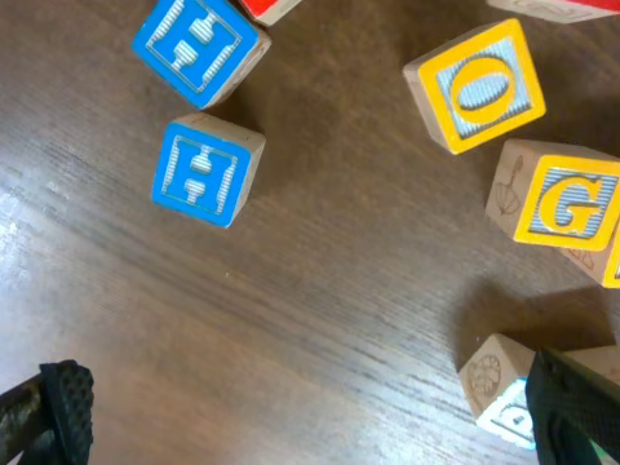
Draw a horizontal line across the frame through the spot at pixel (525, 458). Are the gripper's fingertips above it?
Yes.
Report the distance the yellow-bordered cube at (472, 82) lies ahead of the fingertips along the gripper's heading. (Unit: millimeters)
The yellow-bordered cube at (472, 82): 62 millimeters.
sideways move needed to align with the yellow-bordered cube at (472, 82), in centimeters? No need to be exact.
From here, 5 centimeters to the right.
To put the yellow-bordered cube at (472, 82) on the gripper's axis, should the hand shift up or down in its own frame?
Go up.
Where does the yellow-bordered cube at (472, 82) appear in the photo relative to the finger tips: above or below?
In the photo, the yellow-bordered cube at (472, 82) is above the finger tips.
